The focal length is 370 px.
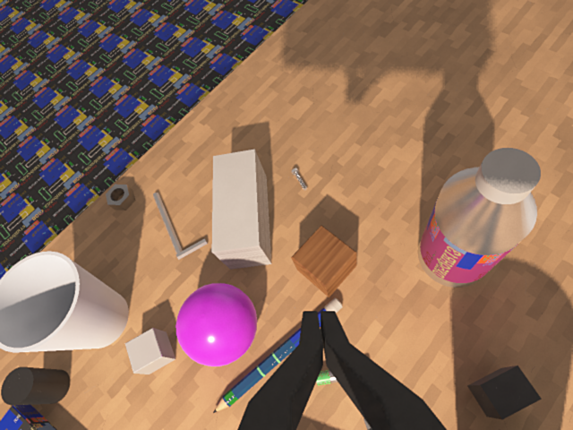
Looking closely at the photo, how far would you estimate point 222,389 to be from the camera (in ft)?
1.06

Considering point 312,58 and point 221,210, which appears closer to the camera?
point 221,210

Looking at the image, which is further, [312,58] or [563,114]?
[312,58]

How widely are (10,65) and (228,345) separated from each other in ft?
6.30

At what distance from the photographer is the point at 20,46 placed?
5.501 feet

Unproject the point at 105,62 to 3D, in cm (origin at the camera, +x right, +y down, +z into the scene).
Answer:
(-73.9, -62.2, 152.7)

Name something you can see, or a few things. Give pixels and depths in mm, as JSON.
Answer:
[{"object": "bolt", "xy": [299, 178], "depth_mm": 393}, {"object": "block", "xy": [325, 260], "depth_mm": 315}, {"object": "cube", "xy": [149, 351], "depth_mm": 321}, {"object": "bottle", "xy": [480, 218], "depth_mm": 228}, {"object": "ball", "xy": [217, 324], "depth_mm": 283}, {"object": "pencil", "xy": [268, 364], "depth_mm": 316}]

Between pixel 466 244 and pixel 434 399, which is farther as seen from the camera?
pixel 434 399

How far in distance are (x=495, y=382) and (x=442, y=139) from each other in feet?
0.77

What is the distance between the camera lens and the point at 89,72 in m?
1.52

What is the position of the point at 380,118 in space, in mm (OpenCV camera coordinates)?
(104, -106, 415)

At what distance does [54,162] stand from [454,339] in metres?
1.44

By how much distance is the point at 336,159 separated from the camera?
402 mm

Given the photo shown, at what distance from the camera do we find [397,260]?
1.131ft

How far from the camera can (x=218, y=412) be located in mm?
316

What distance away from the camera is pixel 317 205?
1.255 feet

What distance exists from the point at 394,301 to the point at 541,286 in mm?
121

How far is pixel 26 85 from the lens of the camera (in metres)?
1.55
